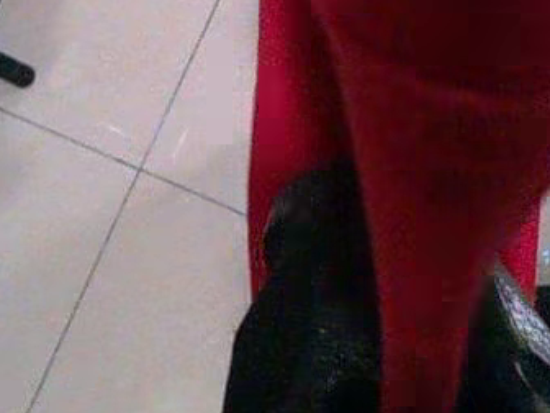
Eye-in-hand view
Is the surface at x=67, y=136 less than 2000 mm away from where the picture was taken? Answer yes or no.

Yes

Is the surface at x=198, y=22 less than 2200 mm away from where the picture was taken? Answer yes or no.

Yes

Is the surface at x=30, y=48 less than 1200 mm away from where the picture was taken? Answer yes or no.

Yes

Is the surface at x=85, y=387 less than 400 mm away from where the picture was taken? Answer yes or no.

No

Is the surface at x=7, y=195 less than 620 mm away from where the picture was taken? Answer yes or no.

No

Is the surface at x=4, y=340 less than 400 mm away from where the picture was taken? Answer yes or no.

No

